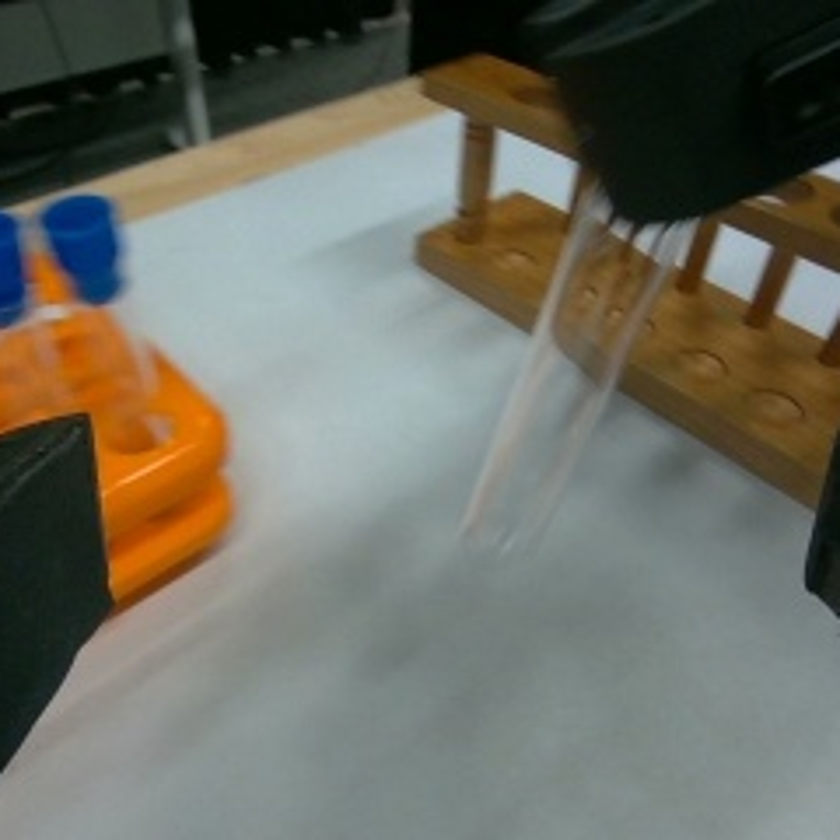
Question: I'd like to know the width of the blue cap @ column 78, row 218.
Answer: 0.5 inches

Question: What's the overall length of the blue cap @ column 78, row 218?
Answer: 0.9 inches

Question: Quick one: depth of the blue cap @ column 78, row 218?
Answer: 6.2 inches

